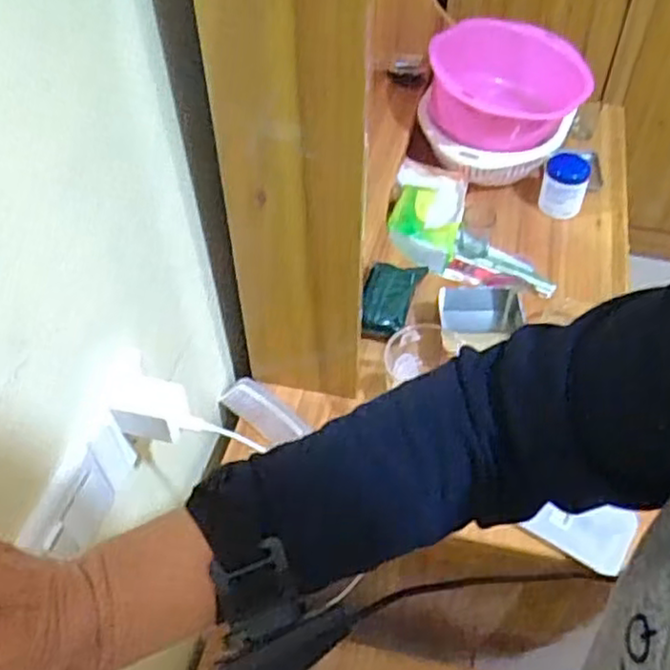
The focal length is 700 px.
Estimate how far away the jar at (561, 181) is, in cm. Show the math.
Edge pixels: (573, 151), (557, 220)
Real size ≈ 11.8 cm
Size in the image = √((573 - 557)² + (220 - 151)²) = 71 px
Distance = focal length × real size / size in the image = 700 × 11.8 / 71 = 116.3 cm
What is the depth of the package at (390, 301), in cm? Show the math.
Edge pixels: (400, 266), (370, 337)
Real size ≈ 9.6 cm
Size in the image = √((400 - 370)² + (337 - 266)²) = 77 px
Distance = focal length × real size / size in the image = 700 × 9.6 / 77 = 87.3 cm
